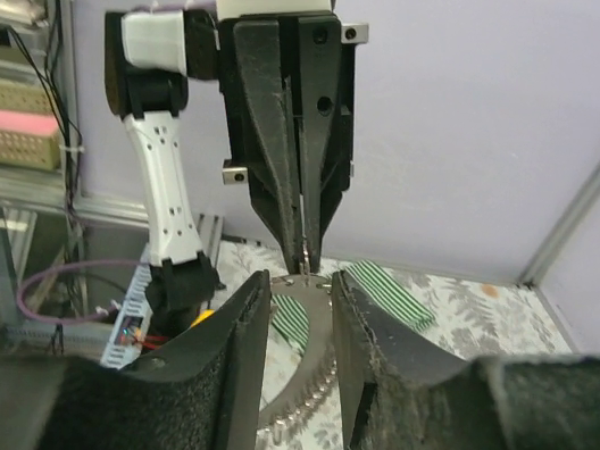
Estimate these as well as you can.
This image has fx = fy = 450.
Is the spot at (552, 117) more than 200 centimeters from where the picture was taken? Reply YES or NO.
NO
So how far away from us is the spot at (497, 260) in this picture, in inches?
40 inches
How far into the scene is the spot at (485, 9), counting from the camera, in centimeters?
70 centimeters
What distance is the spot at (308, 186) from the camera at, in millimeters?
206 millimeters
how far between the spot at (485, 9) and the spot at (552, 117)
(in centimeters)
25 centimeters
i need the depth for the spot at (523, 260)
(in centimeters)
102 centimeters
